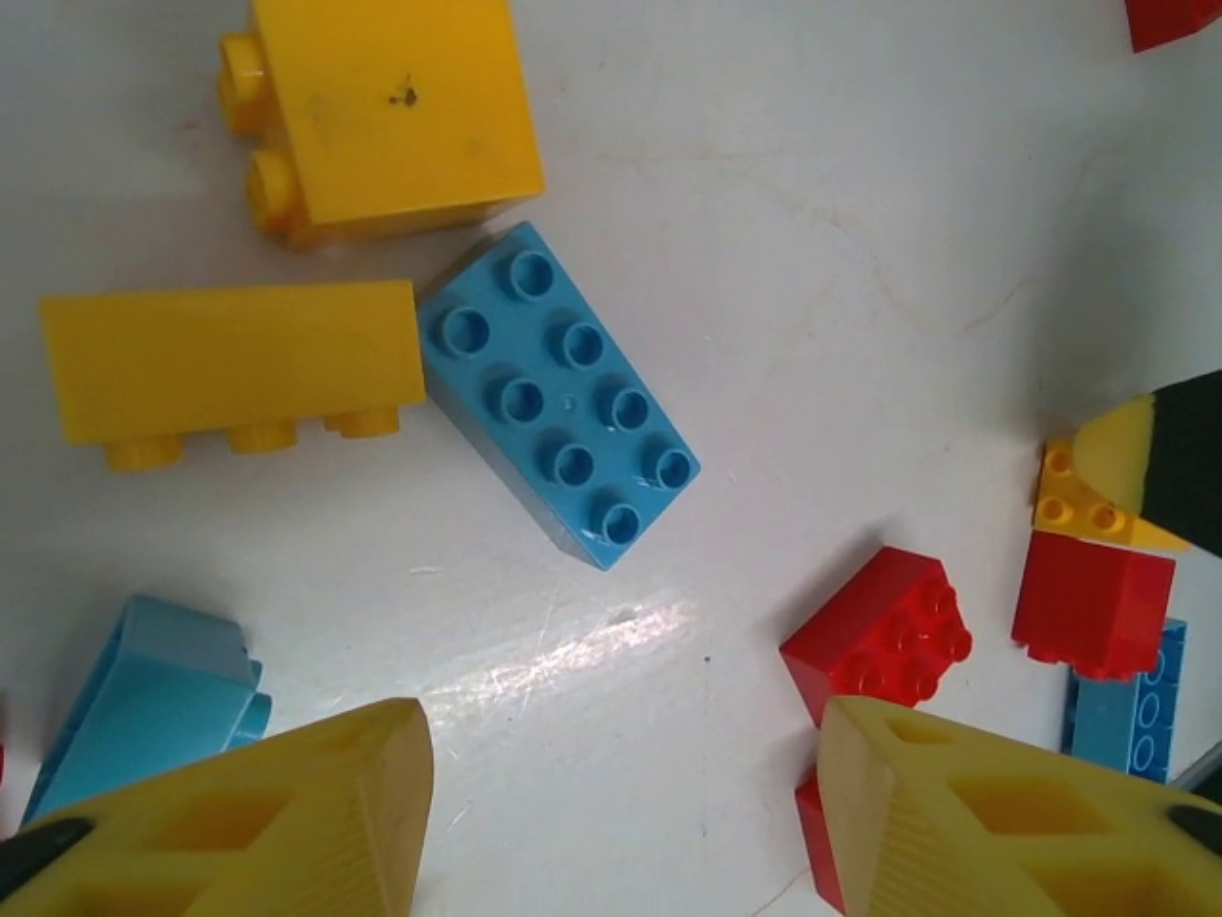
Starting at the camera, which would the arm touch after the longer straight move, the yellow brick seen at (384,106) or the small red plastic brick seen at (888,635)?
The small red plastic brick
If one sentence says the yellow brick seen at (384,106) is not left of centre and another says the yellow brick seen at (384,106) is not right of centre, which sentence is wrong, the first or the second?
The first
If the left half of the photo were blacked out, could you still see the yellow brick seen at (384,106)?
No
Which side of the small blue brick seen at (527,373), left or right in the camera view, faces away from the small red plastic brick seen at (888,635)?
Left
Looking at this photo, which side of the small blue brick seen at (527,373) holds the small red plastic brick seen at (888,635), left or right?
Right
